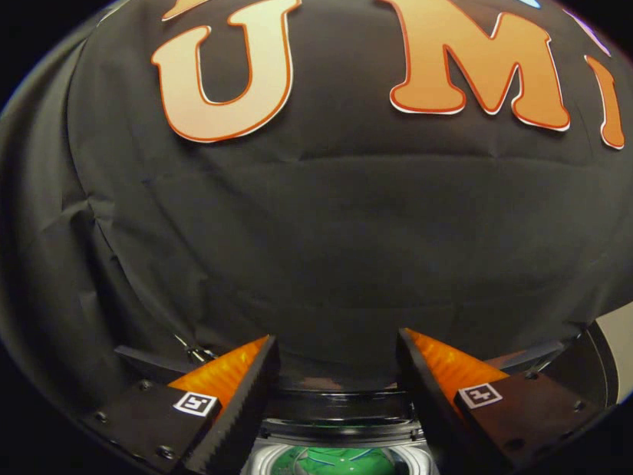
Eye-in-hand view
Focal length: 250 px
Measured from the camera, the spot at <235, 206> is eighteen inches away.
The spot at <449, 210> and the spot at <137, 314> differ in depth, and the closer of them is the spot at <449, 210>.
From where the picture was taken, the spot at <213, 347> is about twenty-seven inches away.
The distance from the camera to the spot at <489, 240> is sixteen inches.
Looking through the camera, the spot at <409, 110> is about thirteen inches away.
